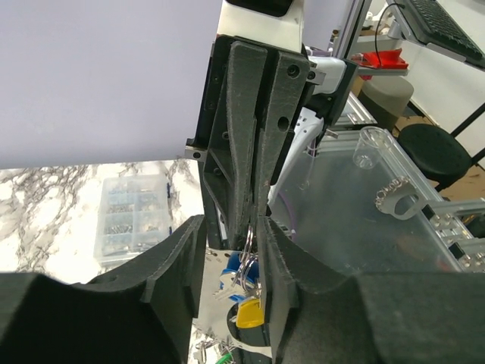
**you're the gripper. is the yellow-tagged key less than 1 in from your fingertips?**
no

